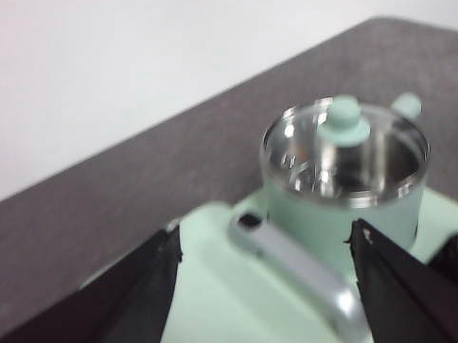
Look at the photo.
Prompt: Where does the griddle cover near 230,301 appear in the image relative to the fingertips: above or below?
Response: The griddle cover near 230,301 appears below the fingertips in the image.

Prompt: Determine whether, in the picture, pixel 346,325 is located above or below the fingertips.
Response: In the picture, pixel 346,325 is below the fingertips.

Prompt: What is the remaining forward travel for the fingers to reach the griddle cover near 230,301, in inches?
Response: It's 6.8 inches.

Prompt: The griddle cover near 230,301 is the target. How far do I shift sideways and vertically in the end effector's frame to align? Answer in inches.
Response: Move the gripper 1.2 inches left and 7.0 inches down.

